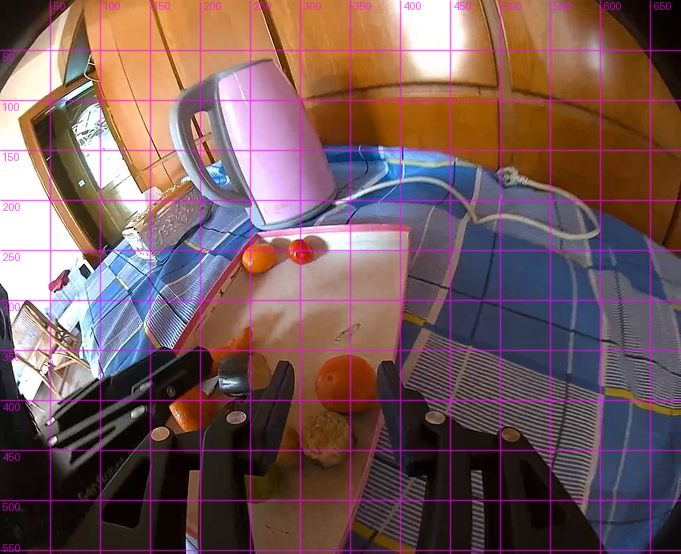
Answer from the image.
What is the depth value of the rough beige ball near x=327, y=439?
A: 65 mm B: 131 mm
B
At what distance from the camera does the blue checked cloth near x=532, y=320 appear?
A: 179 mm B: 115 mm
A
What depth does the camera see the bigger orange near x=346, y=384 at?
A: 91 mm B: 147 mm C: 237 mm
B
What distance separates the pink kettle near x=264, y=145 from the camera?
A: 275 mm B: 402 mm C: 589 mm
A
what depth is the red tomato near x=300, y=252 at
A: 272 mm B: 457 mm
A
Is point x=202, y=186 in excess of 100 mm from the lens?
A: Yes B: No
A
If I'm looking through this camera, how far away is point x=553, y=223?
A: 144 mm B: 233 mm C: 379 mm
B
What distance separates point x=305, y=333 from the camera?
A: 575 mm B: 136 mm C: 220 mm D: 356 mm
C
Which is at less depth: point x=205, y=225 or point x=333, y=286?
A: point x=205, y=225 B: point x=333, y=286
B
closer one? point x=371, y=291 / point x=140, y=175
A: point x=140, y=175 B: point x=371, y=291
B
